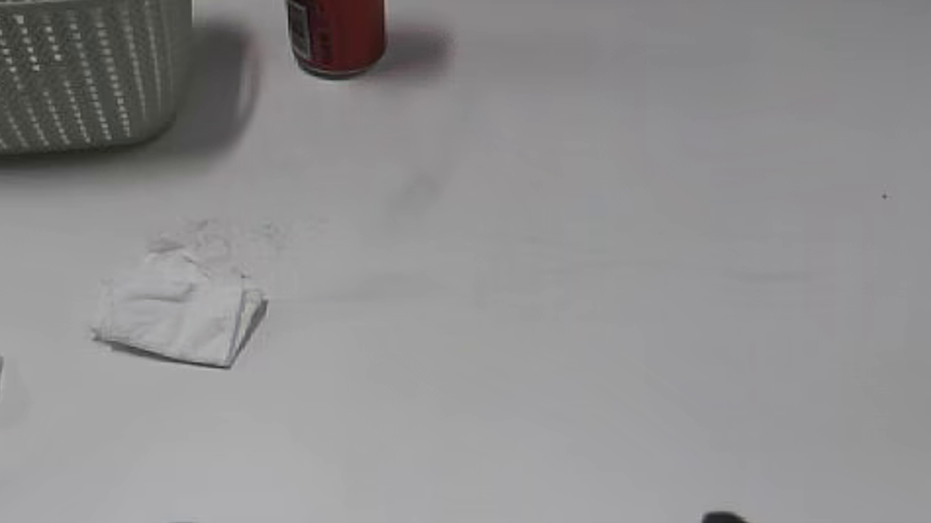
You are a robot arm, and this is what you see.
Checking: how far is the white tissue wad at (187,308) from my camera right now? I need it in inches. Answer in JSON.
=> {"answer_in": 16.7}
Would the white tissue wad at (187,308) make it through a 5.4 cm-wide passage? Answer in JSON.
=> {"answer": false}
